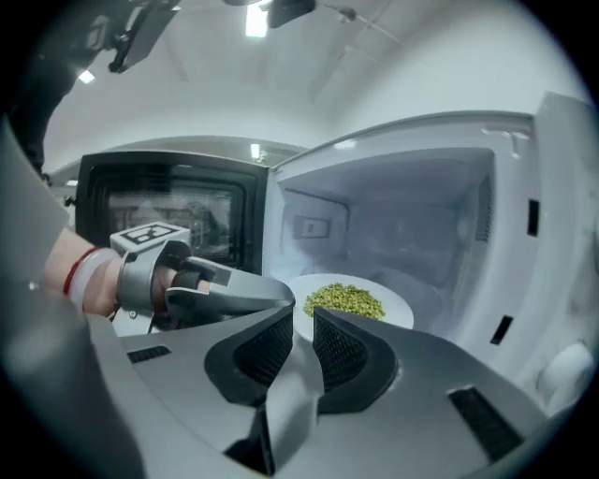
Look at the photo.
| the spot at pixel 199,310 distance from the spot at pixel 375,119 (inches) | 81.6 |
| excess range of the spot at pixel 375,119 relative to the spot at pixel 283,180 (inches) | 39.5 |
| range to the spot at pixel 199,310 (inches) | 3.5 |
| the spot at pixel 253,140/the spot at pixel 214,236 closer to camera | spot at pixel 214,236 |
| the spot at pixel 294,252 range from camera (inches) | 12.8 |
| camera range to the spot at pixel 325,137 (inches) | 85.1 |
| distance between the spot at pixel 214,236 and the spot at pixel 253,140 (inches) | 93.3 |
